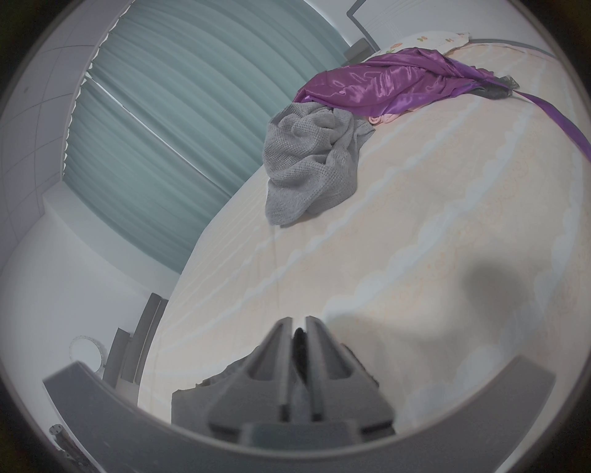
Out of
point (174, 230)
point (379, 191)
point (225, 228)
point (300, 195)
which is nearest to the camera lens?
point (379, 191)

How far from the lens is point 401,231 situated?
10.6 cm

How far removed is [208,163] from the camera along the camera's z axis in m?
1.276

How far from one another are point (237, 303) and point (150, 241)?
244.1cm

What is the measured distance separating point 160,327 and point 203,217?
4.202 ft

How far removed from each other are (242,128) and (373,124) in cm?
128.5

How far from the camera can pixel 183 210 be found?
5.034ft

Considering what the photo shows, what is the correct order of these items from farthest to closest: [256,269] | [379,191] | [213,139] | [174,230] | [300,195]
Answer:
1. [174,230]
2. [213,139]
3. [256,269]
4. [300,195]
5. [379,191]

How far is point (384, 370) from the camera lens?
65 millimetres

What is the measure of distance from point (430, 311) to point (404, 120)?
26.9 centimetres

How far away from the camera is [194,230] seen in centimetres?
171.8

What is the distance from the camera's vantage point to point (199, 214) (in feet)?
5.217

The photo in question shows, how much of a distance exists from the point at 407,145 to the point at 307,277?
0.632 feet

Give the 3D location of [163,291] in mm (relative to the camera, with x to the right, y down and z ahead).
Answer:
(-1853, 773, 1776)

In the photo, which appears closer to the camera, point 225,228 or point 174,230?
point 225,228

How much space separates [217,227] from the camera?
2.542 ft

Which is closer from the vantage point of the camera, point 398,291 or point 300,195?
point 398,291

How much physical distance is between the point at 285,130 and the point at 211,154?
1.400 metres

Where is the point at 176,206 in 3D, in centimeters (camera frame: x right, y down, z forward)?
(-131.6, -33.6, 149.4)

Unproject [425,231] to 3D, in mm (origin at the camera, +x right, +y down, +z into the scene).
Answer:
(91, -4, 92)

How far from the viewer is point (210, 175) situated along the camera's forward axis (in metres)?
1.348

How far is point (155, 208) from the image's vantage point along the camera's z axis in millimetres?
1462

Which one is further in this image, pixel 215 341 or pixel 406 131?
pixel 215 341
